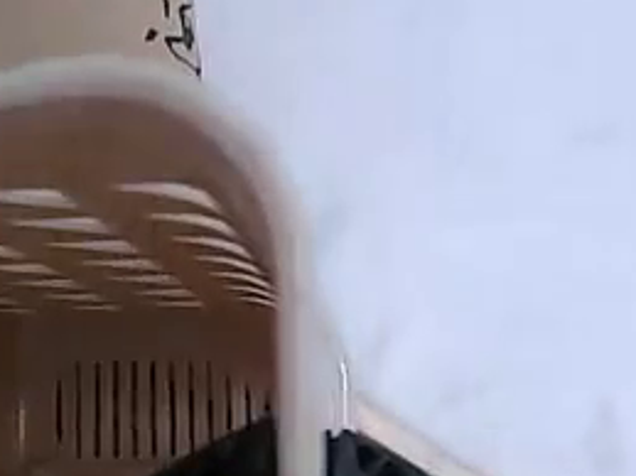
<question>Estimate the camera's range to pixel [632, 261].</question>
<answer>0.246 meters.</answer>
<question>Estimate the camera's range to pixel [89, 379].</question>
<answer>0.229 meters.</answer>
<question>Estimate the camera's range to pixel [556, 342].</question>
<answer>0.244 meters.</answer>
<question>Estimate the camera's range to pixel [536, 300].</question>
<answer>0.246 meters.</answer>
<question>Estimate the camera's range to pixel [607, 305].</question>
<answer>0.245 meters.</answer>
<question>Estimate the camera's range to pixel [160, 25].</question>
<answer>0.208 meters.</answer>
